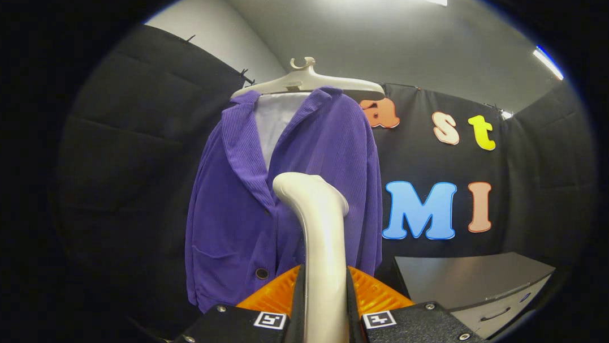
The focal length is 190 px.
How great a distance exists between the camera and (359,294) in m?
0.08

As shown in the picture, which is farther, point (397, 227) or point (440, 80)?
point (440, 80)

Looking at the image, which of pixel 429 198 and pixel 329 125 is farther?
pixel 429 198

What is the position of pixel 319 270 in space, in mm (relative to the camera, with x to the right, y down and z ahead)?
(8, 72, 103)

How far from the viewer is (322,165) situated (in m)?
0.28

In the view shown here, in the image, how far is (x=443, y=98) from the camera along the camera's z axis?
2.697 feet

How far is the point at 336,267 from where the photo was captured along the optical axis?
0.341 feet

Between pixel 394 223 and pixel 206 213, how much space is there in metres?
0.72

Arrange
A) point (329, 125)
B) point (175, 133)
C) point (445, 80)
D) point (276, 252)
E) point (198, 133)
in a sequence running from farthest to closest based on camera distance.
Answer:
point (445, 80), point (198, 133), point (175, 133), point (329, 125), point (276, 252)

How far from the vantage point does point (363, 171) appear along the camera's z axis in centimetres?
28.0

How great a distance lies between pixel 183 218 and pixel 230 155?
2.232 ft

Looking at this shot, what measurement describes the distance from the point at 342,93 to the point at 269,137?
0.17 m

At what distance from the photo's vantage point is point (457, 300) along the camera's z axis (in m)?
0.16

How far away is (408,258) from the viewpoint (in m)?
0.42

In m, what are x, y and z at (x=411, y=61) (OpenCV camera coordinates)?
(1.380, -1.796, 1.779)

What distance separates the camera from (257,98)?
1.224ft

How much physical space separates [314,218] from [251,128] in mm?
269

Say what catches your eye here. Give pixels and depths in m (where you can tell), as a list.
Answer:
- cream hanger (310,81)
- cream garment steamer (321,248): 0.114 m
- grey cabinet (476,284)
- purple corduroy jacket (284,224): 0.256 m
- dark button (262,273): 0.238 m
